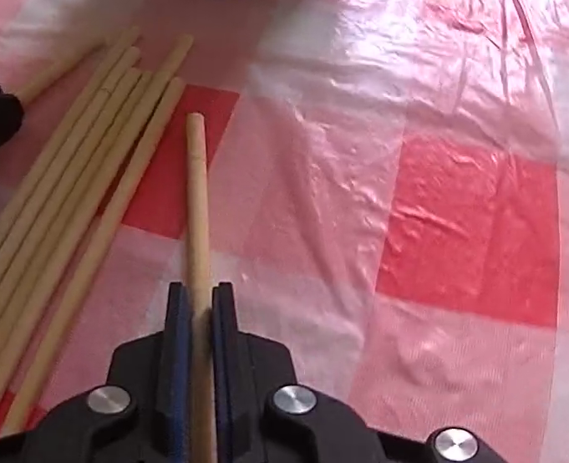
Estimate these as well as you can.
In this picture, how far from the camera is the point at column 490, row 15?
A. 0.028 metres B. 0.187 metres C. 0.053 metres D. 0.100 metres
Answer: B
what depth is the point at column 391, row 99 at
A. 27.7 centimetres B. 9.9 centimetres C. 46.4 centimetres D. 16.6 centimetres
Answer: D
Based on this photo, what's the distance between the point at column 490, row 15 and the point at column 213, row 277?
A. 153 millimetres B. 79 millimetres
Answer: A
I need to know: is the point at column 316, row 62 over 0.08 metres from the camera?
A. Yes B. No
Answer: A
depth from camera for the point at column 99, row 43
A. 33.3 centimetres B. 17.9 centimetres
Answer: B
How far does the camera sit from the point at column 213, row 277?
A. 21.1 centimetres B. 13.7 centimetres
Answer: B
